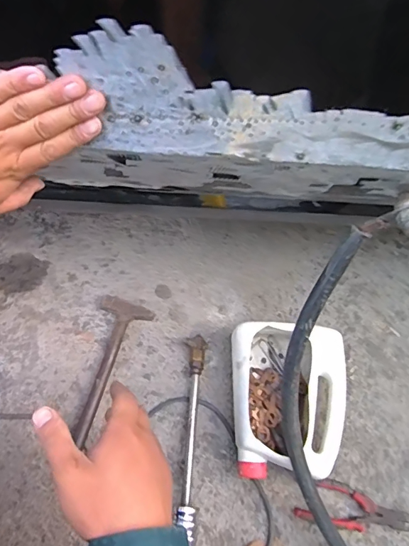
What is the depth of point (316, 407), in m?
0.631
